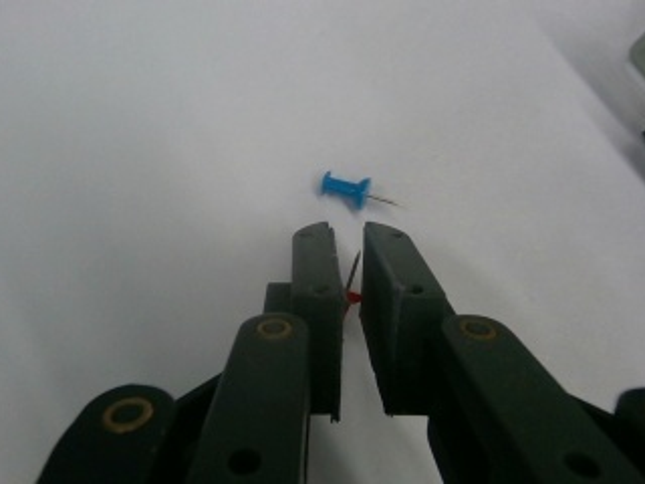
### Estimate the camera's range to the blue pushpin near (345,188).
Approx. 4.9 in.

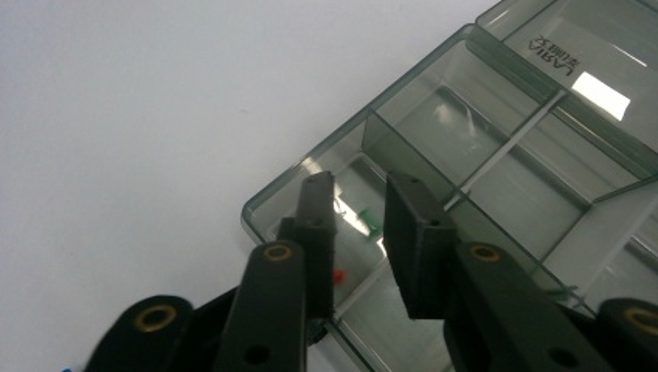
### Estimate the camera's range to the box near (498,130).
Approx. 6.8 in.

